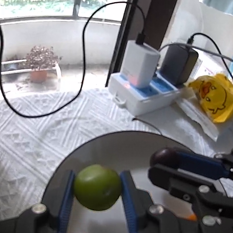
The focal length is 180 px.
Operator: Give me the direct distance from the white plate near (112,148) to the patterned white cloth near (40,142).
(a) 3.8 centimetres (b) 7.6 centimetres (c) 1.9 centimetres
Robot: (b)
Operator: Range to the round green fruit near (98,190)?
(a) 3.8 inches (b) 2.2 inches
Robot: (a)
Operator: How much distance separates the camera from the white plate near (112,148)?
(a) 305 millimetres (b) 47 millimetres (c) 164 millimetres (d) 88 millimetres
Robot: (c)
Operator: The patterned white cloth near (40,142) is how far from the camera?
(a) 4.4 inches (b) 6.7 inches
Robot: (b)
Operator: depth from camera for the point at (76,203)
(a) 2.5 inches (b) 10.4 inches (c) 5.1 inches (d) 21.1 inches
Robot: (c)
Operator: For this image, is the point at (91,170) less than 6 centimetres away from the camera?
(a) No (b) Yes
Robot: (a)
